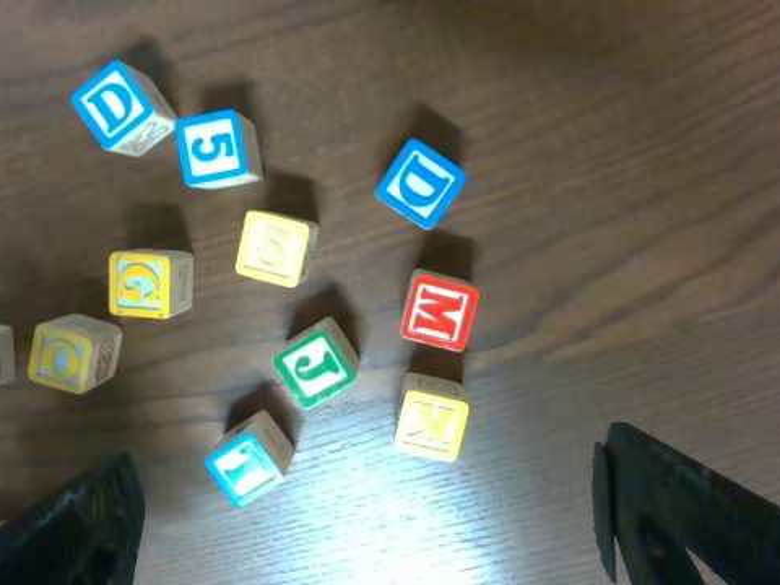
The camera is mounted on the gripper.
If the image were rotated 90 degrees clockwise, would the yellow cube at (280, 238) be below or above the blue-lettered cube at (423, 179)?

above

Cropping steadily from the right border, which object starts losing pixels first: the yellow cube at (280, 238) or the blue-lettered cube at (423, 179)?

the blue-lettered cube

